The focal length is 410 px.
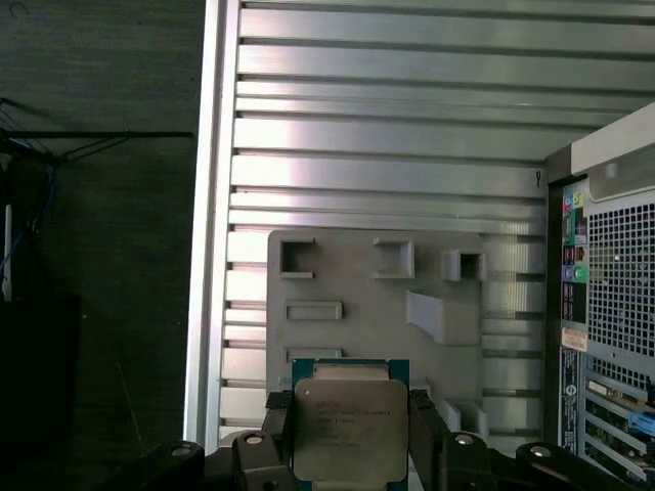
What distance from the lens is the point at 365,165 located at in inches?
16.69

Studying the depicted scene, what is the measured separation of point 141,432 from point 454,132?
4.146ft

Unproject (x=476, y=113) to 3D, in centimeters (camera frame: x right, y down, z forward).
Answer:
(15.9, -14.4, 42.6)

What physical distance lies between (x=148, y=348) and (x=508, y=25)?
4.023 feet

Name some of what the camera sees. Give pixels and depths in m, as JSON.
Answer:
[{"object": "grey plastic holder", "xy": [378, 307], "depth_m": 0.410}, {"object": "cpu", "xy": [347, 430], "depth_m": 0.150}]

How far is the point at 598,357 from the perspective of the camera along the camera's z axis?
0.343m

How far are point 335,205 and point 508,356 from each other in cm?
23.7

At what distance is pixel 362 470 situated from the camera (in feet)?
0.492

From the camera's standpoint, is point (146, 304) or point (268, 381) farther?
point (146, 304)

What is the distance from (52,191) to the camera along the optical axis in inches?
48.75

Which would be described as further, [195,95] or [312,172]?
[195,95]

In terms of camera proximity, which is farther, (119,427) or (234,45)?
(119,427)

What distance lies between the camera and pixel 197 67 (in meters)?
1.297

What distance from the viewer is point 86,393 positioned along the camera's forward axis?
123.6 centimetres

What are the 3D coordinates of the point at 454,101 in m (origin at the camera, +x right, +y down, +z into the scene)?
(0.137, -0.156, 0.427)

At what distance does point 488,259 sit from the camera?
41.9 cm

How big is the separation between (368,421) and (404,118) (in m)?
0.349

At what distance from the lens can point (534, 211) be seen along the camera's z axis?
422mm
